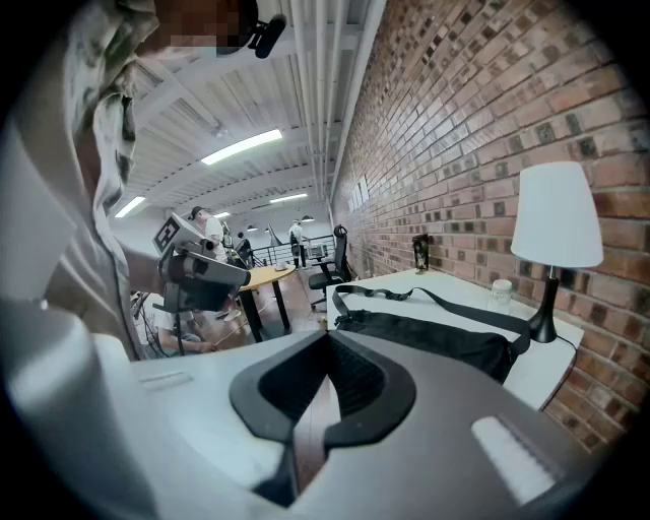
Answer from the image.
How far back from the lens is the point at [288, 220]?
Approx. 486.5cm.

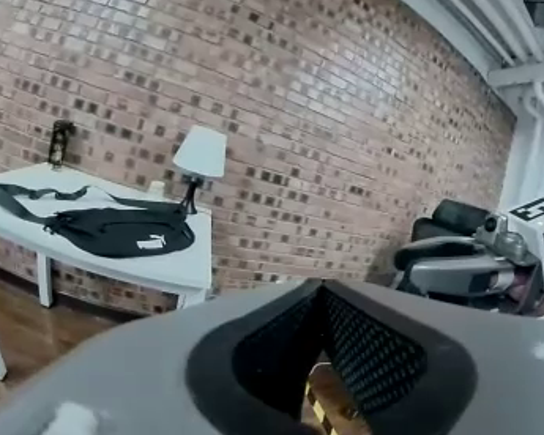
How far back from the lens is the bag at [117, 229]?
Approx. 60.4cm.

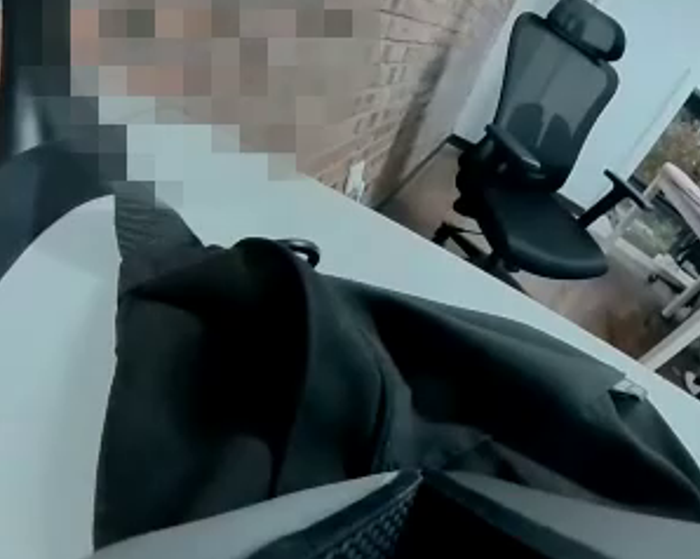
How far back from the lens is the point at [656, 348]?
Approx. 97.5cm.

